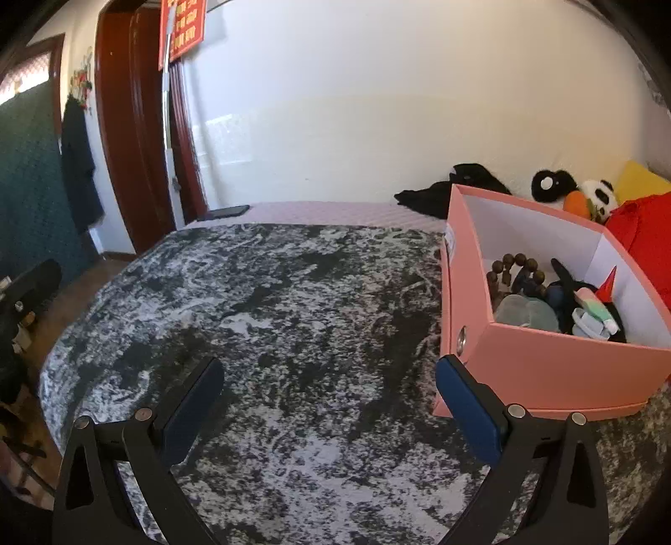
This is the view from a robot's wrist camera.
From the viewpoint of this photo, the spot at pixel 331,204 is 71 cm away.
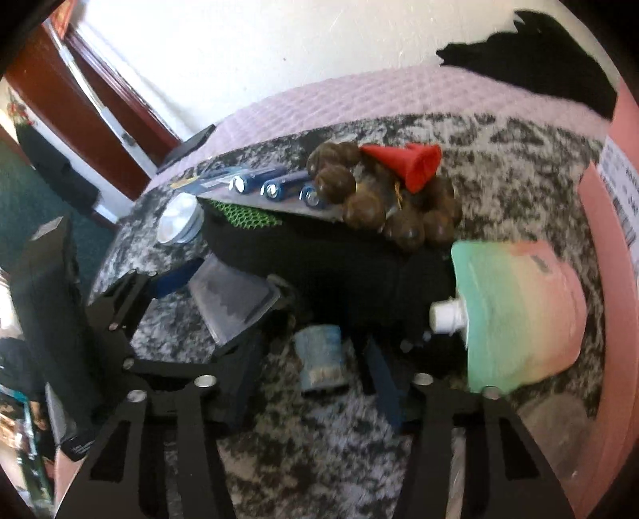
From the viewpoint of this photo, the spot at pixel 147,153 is 61 cm away.
